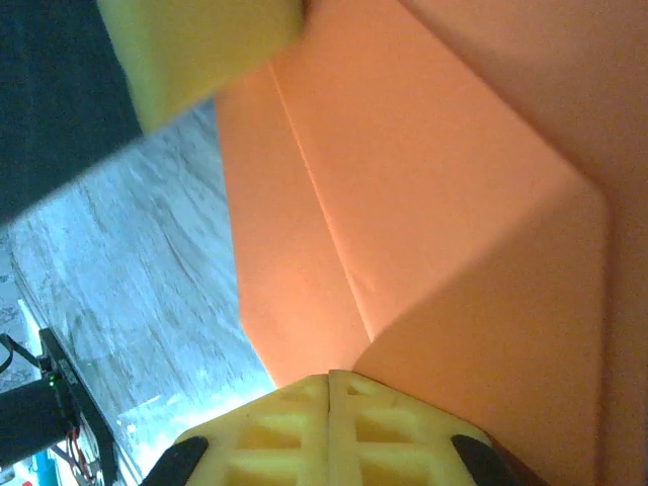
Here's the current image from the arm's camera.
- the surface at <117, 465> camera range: 31.2 cm
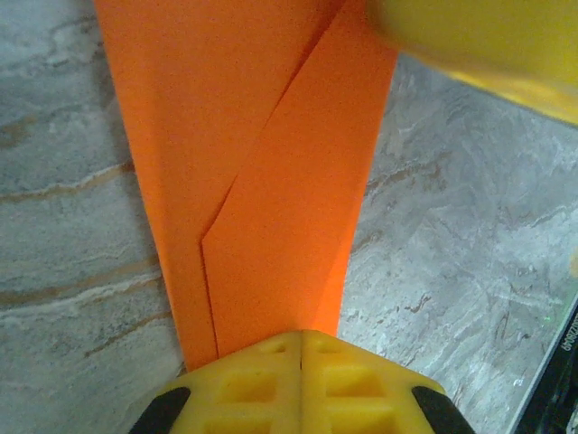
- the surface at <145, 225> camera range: 6.7 cm
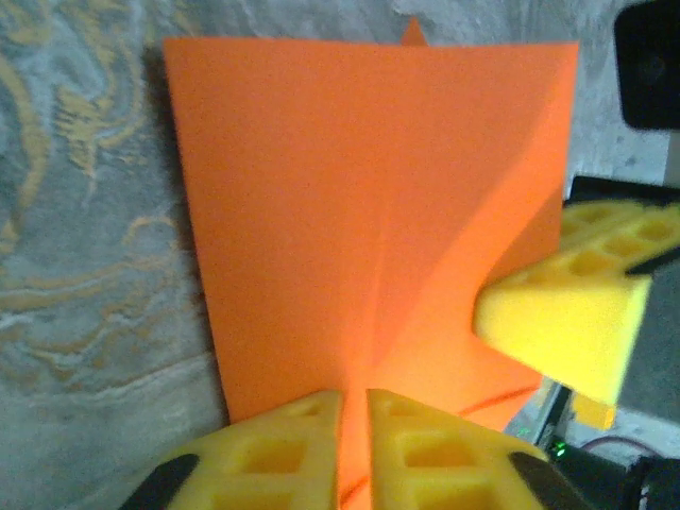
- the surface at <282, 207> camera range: 7.5 cm
